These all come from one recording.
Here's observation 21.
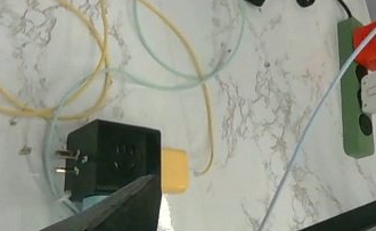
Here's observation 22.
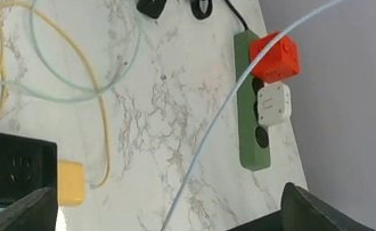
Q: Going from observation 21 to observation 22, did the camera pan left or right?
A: right
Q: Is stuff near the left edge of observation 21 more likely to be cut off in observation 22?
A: yes
